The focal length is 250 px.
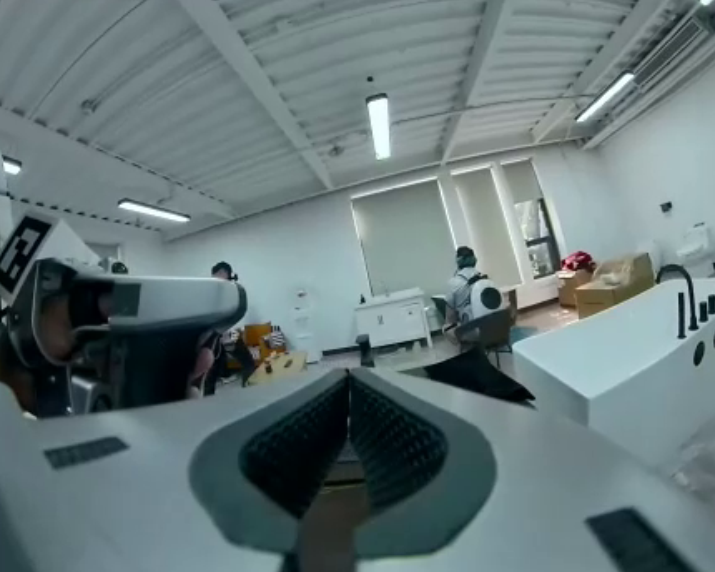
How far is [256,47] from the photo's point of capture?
1.23m

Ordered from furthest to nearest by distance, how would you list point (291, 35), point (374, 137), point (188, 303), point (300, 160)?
1. point (300, 160)
2. point (374, 137)
3. point (291, 35)
4. point (188, 303)

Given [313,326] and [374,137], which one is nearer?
[374,137]

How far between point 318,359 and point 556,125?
5.64 metres

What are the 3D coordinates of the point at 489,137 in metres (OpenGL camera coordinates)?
(2.218, 2.382, -3.394)

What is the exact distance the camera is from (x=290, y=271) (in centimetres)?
417.2

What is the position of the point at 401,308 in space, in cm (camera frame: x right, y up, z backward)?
(63.0, -32.8, -359.0)

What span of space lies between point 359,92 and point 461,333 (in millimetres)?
2432

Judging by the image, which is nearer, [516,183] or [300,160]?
[300,160]

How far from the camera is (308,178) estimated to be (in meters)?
3.68

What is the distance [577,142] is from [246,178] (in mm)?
6000

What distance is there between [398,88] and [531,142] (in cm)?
291.9

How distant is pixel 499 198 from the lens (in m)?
3.83

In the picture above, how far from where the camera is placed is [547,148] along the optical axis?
3543 mm

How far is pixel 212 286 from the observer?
14.1 centimetres

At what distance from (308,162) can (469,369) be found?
3.02 metres

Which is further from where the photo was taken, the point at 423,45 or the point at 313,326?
the point at 313,326

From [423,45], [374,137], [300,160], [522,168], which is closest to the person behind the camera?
[423,45]

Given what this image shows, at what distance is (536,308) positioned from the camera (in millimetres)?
3763

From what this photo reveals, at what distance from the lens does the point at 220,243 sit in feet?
14.09

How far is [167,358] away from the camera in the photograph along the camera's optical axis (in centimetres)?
14.7

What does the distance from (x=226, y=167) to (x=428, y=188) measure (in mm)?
3138

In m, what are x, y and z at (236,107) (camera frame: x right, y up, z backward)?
(-1.123, 1.610, -1.799)
